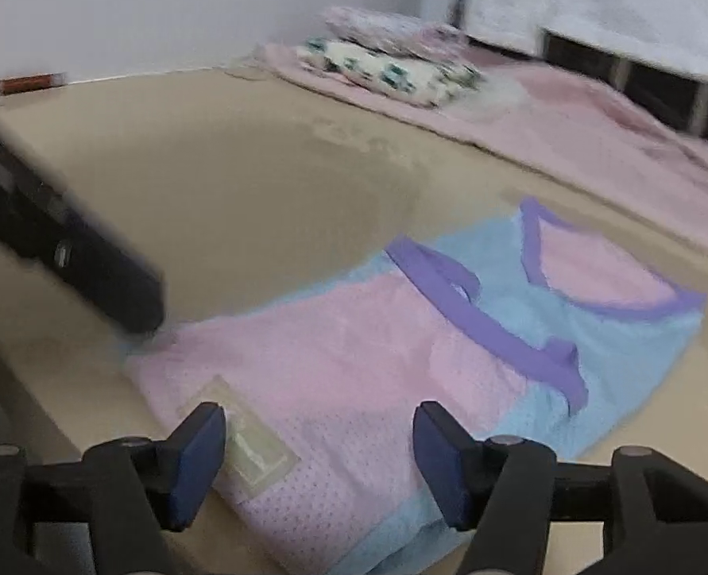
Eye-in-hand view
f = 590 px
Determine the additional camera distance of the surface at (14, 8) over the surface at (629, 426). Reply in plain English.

20.6 centimetres farther.

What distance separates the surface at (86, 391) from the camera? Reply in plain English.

Estimated at 20.4 centimetres.

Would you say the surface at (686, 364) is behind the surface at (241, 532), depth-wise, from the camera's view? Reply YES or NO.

YES

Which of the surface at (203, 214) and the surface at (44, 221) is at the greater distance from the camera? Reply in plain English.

The surface at (203, 214).

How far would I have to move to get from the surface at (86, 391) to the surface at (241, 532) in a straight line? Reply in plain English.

The distance is about 8.7 centimetres.

